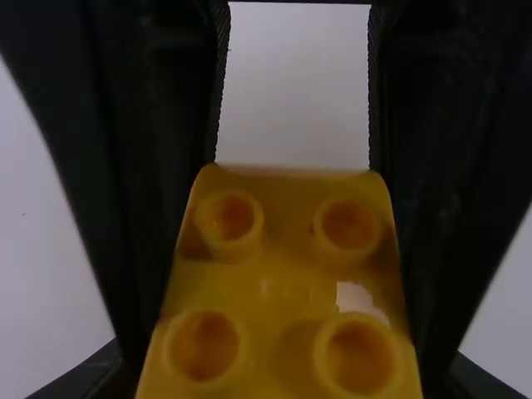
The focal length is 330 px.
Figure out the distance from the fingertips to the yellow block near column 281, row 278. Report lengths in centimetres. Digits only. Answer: 4
